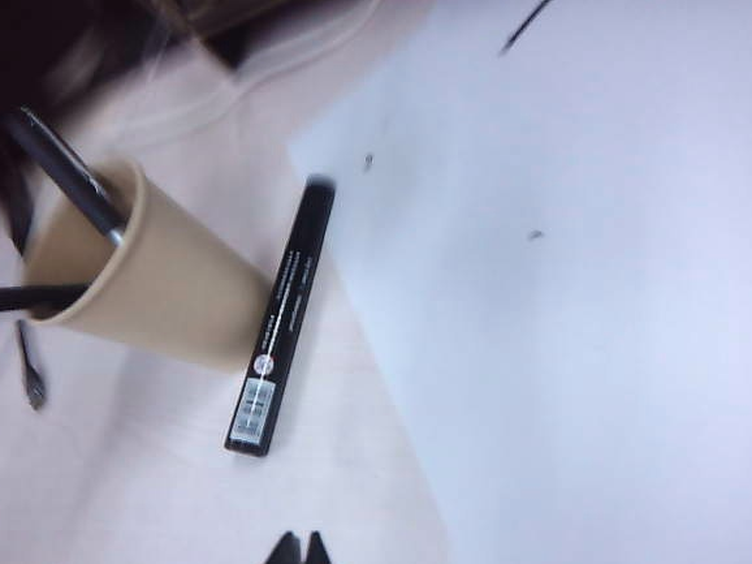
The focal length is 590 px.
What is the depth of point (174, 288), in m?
0.233
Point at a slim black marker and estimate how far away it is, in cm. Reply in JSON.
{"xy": [256, 412], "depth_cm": 25.0}
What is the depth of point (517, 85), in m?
0.262
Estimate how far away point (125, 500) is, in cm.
29.5
